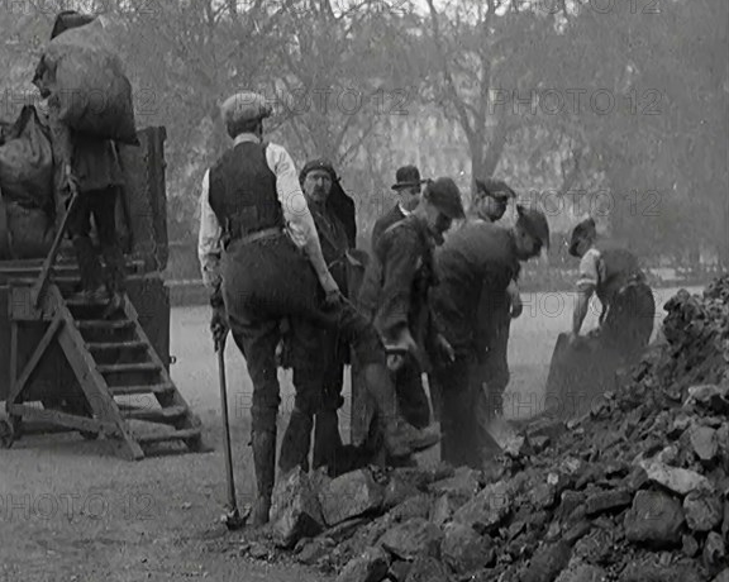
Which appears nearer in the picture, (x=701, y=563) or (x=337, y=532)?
(x=701, y=563)

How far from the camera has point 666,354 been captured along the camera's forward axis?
7.22m

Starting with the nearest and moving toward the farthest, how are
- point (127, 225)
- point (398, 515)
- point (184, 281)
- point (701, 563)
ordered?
point (701, 563), point (398, 515), point (127, 225), point (184, 281)

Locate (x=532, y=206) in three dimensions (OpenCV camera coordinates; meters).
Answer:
(1.11, -0.56, 10.39)

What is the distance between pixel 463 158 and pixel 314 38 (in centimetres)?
145

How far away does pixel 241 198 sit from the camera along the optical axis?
6884 millimetres

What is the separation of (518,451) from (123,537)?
6.01 feet

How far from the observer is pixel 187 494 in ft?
26.5

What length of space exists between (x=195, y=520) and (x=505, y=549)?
2.10 metres

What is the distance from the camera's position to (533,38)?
445 inches

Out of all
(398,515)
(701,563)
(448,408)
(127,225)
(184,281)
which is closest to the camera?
(701,563)

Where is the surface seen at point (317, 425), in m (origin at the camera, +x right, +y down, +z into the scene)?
(-0.24, 0.67, 7.81)

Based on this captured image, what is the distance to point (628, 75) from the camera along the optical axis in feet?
36.5

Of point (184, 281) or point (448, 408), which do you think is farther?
point (184, 281)

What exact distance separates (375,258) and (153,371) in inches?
99.3

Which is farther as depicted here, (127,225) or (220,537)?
(127,225)

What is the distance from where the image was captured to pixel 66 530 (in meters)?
7.26

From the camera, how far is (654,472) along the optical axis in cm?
543

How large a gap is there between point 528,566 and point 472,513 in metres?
0.67

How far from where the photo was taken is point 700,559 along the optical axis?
5.07 meters

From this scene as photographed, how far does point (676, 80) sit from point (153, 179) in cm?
357

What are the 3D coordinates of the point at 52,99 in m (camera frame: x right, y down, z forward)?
(-1.92, -1.18, 9.66)

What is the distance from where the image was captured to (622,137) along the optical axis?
11113mm
